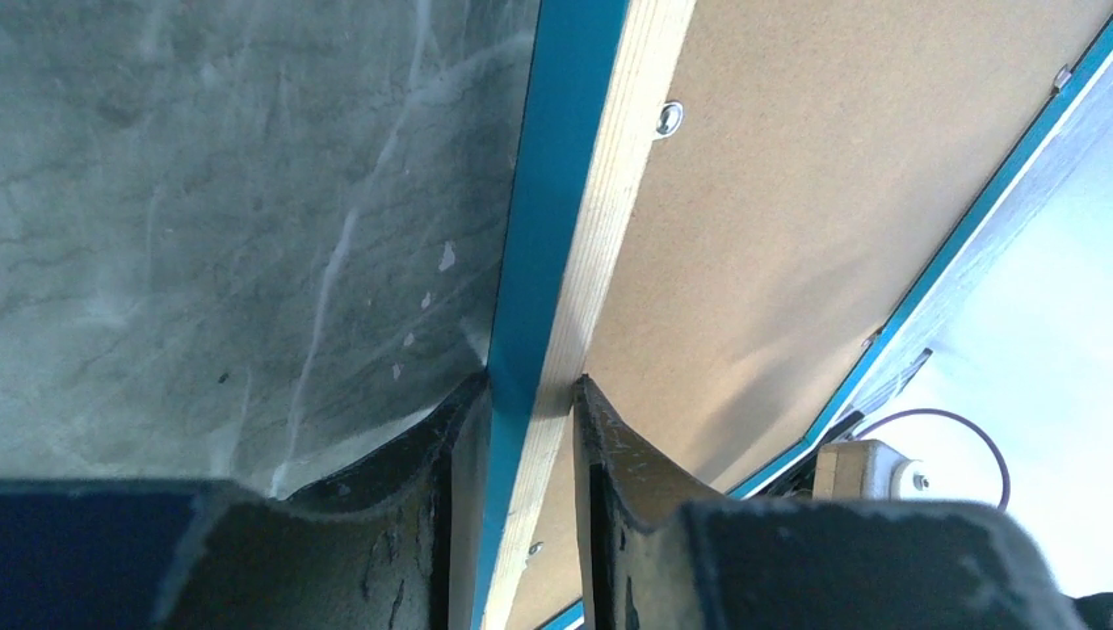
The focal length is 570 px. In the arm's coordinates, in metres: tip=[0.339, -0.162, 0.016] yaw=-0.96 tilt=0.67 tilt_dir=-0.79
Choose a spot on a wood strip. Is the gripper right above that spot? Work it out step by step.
Wood strip: at (655, 26)
Spot straight below the gripper: (531, 385)
Error right in the image ≈ 0.021 m
Error up in the image ≈ 0.087 m
Image right, in the arm's axes = (cos(yaw), sin(yaw)) = (cos(-0.96), sin(-0.96)) = (0.574, -0.819)
Image up, in the arm's axes = (-sin(yaw), cos(yaw)) = (0.819, 0.574)
Move = error right × image right + error up × image up = 0.021 × (0.574, -0.819) + 0.087 × (0.819, 0.574) = (0.083, 0.033) m
Target = tip + move = (0.339, -0.162) + (0.083, 0.033) = (0.422, -0.129) m
Length of the move = √(0.083² + 0.033²) = 0.089 m
Lined up (within 0.02 m)? 0.089 ≥ 0.02, so no
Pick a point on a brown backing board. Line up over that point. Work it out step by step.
Brown backing board: at (864, 104)
Spot straight below the gripper: (531, 385)
Error right in the image ≈ 0.146 m
Error up in the image ≈ 0.034 m
Image right, in the arm's axes = (cos(yaw), sin(yaw)) = (cos(-0.96), sin(-0.96)) = (0.574, -0.819)
Image up, in the arm's axes = (-sin(yaw), cos(yaw)) = (0.819, 0.574)
Move = error right × image right + error up × image up = 0.146 × (0.574, -0.819) + 0.034 × (0.819, 0.574) = (0.112, -0.100) m
Target = tip + move = (0.339, -0.162) + (0.112, -0.100) = (0.451, -0.262) m
Length of the move = √(0.112² + (-0.100)²) = 0.150 m
Lined up to begin with (within 0.02 m)? 0.150 ≥ 0.02, so no
